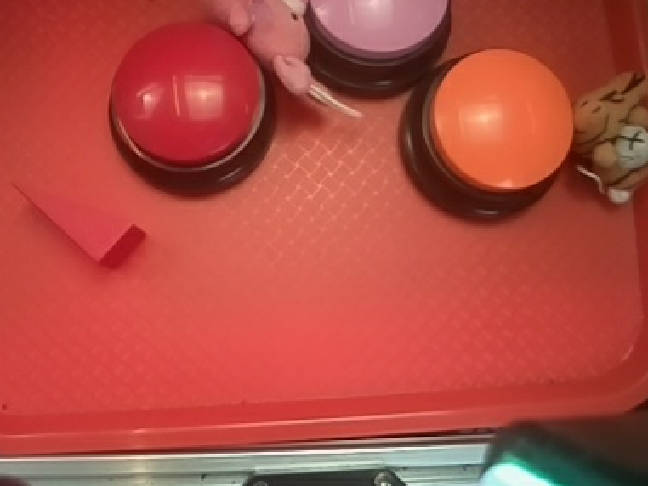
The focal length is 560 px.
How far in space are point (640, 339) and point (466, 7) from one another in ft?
0.68

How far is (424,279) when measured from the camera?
0.30 m

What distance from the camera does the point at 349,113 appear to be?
0.988ft

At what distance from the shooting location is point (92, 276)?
287mm

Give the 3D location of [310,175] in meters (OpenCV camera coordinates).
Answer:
(-0.007, -0.036, 0.305)

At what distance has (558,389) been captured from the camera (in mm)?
295

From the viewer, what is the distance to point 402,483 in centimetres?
26.6

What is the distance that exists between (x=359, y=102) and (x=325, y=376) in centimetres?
14.6

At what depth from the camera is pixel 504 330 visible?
0.30 metres

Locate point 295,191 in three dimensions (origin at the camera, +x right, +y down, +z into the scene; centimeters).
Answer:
(-1.5, -2.8, 30.3)

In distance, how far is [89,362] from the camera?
0.28 metres

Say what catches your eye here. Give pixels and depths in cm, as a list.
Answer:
- block [82, 225]: 27.1 cm

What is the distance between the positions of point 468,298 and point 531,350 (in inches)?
1.74

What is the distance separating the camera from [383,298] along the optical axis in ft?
0.98

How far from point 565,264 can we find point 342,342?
128 millimetres
